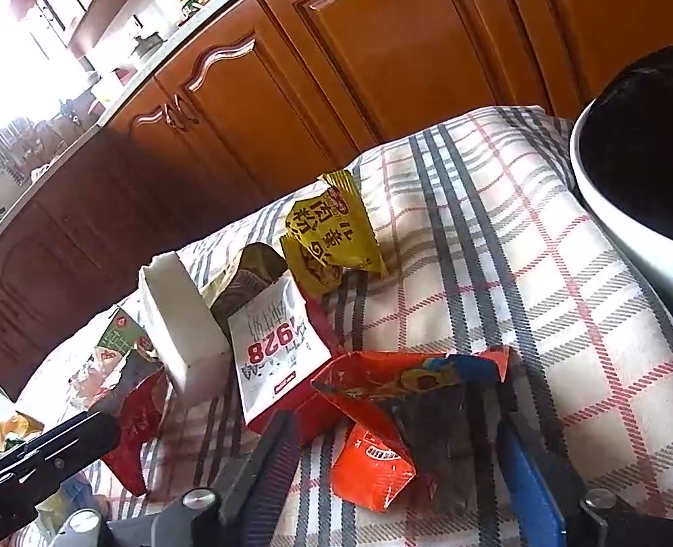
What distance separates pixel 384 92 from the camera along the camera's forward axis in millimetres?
812

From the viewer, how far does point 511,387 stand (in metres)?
0.135

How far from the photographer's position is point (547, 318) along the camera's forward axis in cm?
14.4

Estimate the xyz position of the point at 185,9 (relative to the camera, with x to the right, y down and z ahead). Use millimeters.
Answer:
(-613, -1015, 1299)

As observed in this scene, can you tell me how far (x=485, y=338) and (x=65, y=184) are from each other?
1500 millimetres

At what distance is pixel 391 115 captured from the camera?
850 millimetres

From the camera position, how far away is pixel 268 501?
8.7cm

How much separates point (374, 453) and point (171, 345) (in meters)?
0.130

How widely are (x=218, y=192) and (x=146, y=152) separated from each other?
1.047ft

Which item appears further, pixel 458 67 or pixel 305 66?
pixel 305 66

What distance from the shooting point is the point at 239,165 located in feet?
3.827

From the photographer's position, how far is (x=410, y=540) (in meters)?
0.115

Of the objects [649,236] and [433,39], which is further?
[433,39]

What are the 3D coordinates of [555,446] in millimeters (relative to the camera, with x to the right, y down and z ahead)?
(68, 54, 110)

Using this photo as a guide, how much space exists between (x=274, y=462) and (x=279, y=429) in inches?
0.48

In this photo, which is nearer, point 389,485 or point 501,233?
point 389,485

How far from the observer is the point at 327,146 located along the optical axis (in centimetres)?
98.8
